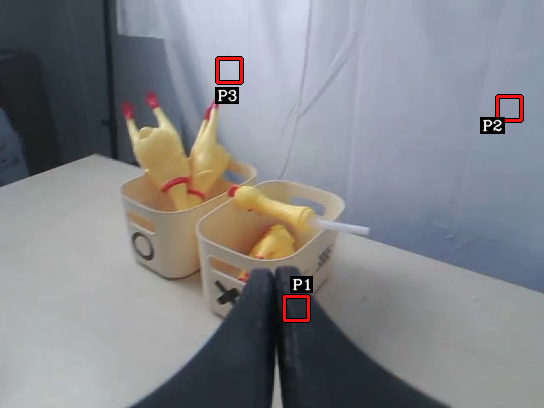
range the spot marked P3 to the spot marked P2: 66cm
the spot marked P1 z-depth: 9cm
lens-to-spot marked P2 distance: 75cm
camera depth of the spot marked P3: 110cm
